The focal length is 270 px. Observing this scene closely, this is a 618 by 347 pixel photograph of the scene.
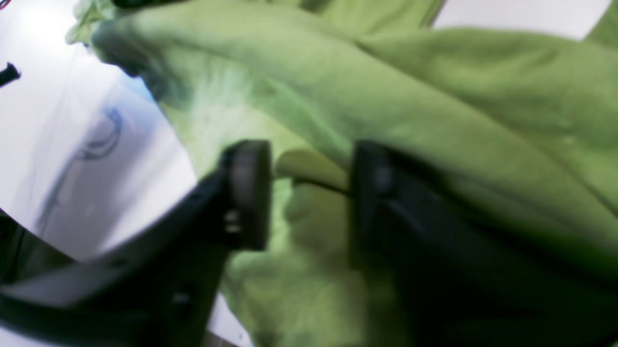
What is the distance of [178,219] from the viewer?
0.07m

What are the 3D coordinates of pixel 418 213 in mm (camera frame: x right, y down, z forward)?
(30, 11, 72)

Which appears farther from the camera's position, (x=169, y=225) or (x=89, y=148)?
(x=89, y=148)

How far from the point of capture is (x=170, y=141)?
225 mm

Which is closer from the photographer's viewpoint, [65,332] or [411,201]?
[65,332]

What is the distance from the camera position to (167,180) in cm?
22.0

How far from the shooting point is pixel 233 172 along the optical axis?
8.8 centimetres

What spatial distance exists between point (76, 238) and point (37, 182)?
0.12 metres

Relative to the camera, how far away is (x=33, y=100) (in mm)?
344

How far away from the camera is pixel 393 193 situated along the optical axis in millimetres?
80

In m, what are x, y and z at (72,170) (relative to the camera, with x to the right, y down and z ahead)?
(-0.255, -0.003, 0.282)

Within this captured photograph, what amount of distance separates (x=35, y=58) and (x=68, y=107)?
139 mm

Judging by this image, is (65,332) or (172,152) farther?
(172,152)

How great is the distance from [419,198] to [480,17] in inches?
4.89

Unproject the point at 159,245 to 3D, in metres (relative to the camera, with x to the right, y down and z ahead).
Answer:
(-0.035, 0.017, 0.062)

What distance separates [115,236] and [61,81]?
0.23 metres

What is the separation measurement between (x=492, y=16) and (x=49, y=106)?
17.96 inches

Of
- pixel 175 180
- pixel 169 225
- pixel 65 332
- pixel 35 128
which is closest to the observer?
pixel 65 332

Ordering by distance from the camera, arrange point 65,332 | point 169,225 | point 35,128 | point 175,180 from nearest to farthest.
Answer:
point 65,332 → point 169,225 → point 175,180 → point 35,128

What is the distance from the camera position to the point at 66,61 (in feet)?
1.05

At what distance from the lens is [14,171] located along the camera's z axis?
1.115ft

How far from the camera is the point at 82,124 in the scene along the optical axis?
0.29 m
